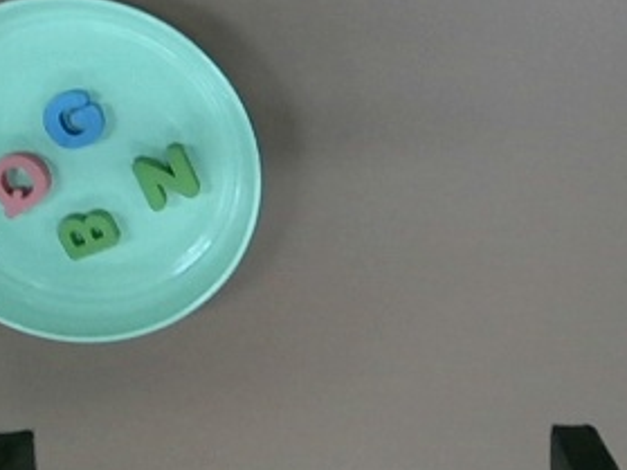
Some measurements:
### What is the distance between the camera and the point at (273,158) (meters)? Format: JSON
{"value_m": 0.494}

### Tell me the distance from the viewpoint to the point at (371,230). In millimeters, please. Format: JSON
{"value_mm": 511}

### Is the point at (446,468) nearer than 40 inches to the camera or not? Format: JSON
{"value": true}

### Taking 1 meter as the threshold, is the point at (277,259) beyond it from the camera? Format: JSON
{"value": false}

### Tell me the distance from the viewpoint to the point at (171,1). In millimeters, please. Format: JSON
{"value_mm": 458}

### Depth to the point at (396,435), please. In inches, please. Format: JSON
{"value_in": 22.3}

